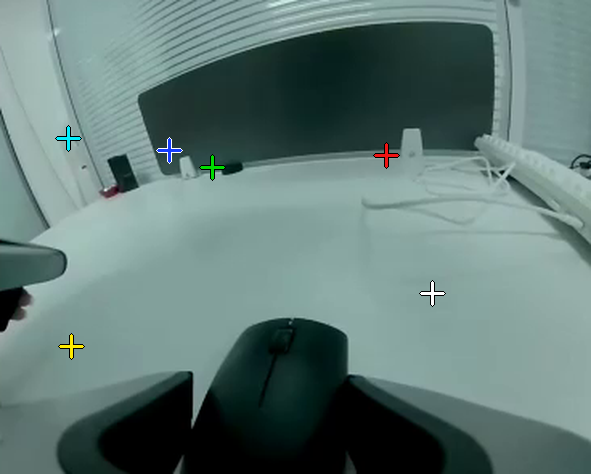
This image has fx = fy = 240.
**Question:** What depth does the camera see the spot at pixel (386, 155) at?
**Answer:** I'd estimate 0.466 meters.

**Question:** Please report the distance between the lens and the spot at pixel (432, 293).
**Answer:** 0.147 meters or so.

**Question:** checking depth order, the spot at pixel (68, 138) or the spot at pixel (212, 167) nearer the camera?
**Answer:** Closer: the spot at pixel (212, 167)

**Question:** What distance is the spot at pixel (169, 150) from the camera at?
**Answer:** 0.587 meters from the camera.

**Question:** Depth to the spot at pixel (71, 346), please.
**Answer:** That's 0.140 meters.

